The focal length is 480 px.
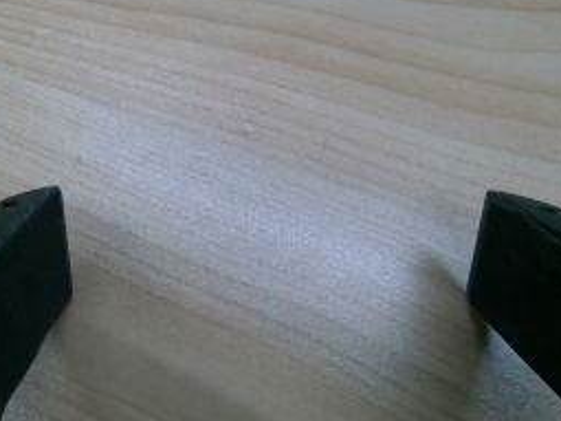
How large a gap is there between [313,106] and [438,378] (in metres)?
0.069

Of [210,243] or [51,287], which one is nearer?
[51,287]

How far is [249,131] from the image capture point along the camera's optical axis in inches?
4.69

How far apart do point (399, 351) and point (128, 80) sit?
9.2 cm

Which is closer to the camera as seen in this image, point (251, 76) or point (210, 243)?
point (210, 243)

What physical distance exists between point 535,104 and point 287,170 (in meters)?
0.070

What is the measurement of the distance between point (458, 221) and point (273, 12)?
7.6 cm

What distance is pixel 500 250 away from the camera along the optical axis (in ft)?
0.285

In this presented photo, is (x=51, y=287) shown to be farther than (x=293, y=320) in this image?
No

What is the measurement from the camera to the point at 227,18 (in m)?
0.134

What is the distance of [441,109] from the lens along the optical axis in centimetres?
12.9

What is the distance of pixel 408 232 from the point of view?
4.45 inches

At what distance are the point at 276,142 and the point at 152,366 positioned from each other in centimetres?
5.9

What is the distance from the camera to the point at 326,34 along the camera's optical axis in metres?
0.136

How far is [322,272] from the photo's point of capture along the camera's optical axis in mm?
107

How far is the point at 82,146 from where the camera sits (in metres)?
0.112

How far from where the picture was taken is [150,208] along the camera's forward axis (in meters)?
0.108

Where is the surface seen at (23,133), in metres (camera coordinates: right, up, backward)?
(-0.064, 0.019, -0.111)

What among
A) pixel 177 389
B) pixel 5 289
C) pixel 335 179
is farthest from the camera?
pixel 335 179

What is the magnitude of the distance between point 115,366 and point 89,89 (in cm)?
7.0

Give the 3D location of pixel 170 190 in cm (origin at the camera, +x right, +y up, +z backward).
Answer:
(-2.6, 0.5, -11.0)

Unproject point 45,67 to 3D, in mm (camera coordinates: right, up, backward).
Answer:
(-63, 38, -120)

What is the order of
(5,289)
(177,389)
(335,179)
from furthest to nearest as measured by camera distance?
(335,179) > (177,389) > (5,289)
